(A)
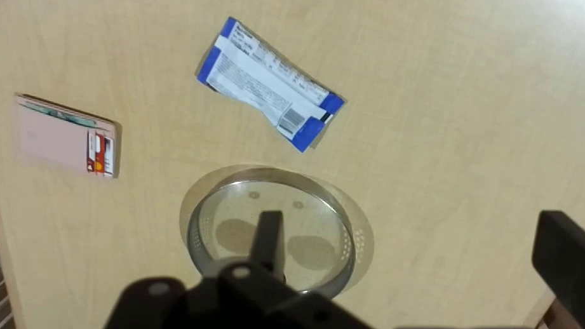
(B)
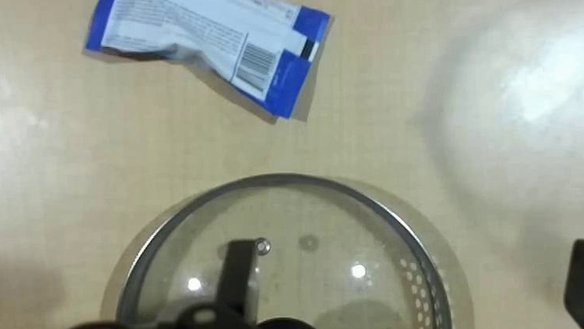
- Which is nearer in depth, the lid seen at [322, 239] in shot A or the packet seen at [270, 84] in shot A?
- The packet.
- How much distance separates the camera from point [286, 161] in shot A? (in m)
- 0.532 metres.
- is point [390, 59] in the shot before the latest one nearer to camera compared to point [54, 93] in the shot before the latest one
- Yep.
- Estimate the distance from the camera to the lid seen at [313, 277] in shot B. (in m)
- 0.376 metres.
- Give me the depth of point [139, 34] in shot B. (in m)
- 0.357 metres.
